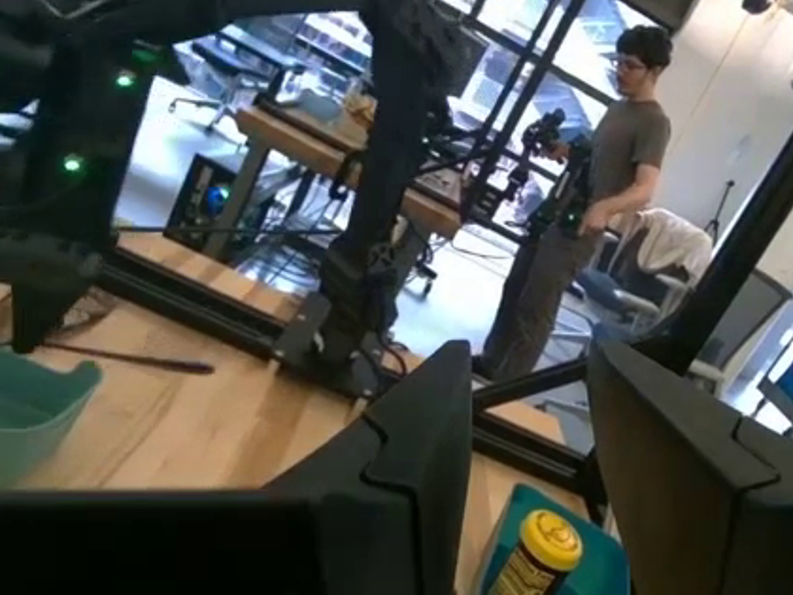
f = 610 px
[request] In the gripper's own coordinates, how far up or down is the yellow-lidded jar from its approach axis? Measure in centimeters.
[reply] 30.7 cm down.
[request] How much approach distance remains between the fingertips and the yellow-lidded jar? Measure in centimeters.
[reply] About 25.4 cm.
[request] Compared with the jaws, is the yellow-lidded jar on the left or the right?
[reply] Right.
